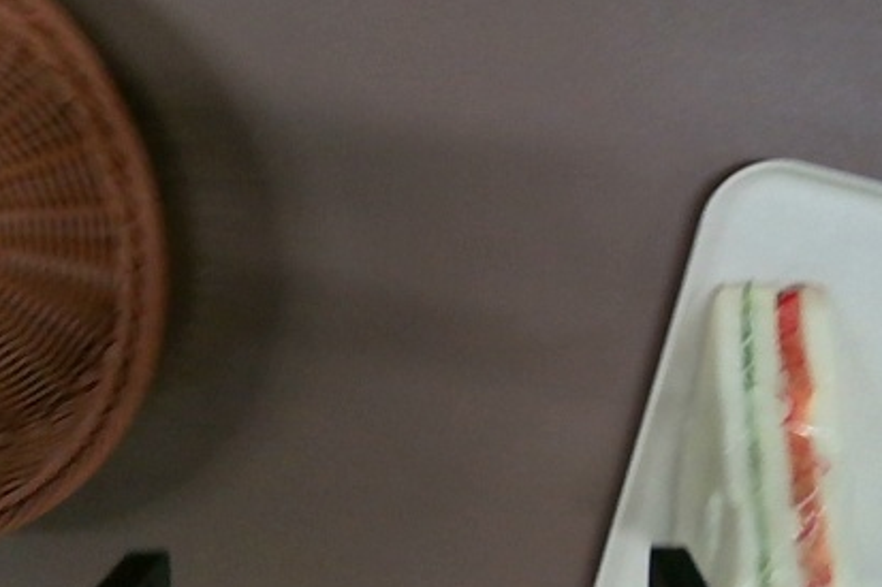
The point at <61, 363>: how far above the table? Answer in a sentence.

Relative to the table, the height of the point at <61, 363> is 2.0 cm.

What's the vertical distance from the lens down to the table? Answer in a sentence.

The camera is 38.2 cm above the table.

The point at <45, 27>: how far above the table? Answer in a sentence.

Measured up from the table, the point at <45, 27> is at 5.3 cm.

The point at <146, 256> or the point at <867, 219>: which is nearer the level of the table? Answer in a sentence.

The one that's lower is the point at <867, 219>.

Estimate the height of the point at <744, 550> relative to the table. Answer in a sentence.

The point at <744, 550> is 9.4 cm above the table.

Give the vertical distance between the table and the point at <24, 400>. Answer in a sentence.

Measured up from the table, the point at <24, 400> is at 2.0 cm.

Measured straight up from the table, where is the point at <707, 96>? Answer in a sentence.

Measured up from the table, the point at <707, 96> is at 0.0 cm.

